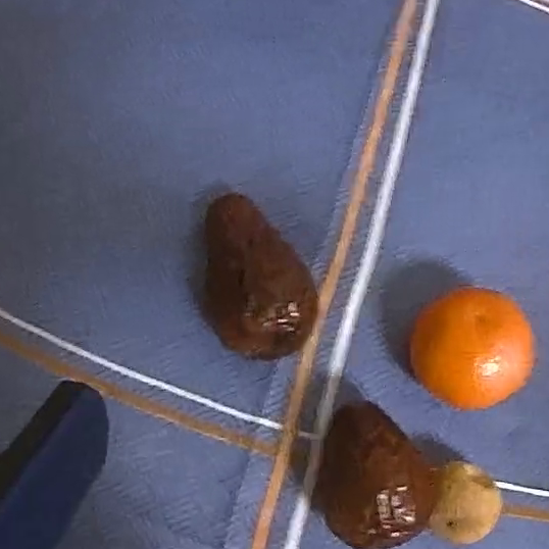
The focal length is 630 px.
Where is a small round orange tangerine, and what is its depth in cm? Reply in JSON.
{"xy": [473, 339], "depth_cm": 18.2}
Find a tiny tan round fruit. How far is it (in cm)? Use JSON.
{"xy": [467, 495], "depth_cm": 17.0}
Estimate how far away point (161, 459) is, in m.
0.173
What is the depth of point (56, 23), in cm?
23.5
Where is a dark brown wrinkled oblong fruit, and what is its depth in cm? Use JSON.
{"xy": [258, 284], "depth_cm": 17.8}
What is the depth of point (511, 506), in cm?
18.7
